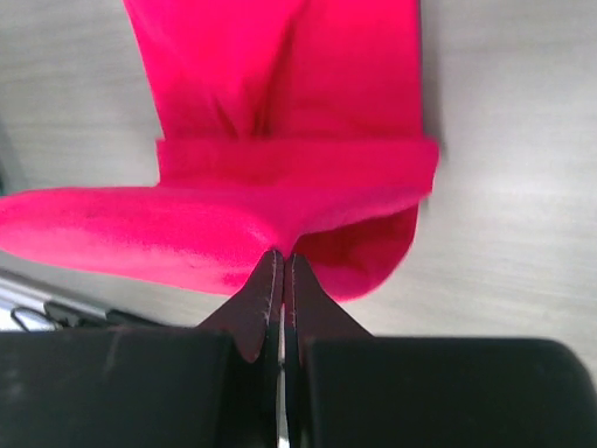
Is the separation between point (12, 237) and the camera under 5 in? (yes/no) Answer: no
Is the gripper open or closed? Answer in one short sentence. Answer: The gripper is closed.
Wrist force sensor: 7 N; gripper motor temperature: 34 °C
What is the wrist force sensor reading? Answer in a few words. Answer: 7 N
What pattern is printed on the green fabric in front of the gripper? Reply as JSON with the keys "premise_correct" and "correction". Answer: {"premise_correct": false, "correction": "The fabric is plain pinkish-red, not green, and no printed pattern is visible on it."}
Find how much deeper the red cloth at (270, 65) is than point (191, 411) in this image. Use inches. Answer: approximately 10.1 in
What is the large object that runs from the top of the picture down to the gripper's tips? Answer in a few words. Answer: A bright pinkish-red piece of fabric
